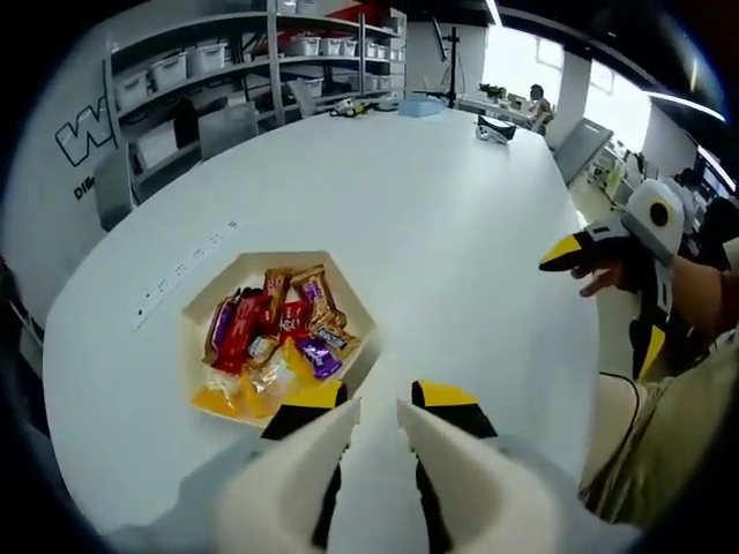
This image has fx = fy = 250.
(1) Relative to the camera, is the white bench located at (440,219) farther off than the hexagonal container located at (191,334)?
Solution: yes
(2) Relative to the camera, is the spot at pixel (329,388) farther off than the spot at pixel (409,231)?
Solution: no
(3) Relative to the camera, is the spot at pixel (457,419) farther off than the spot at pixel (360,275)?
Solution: no
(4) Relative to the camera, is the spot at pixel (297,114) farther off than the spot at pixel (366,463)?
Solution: yes
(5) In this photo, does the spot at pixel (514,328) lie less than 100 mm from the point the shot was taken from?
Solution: no
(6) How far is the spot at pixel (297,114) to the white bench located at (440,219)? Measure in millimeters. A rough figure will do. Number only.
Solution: 2432
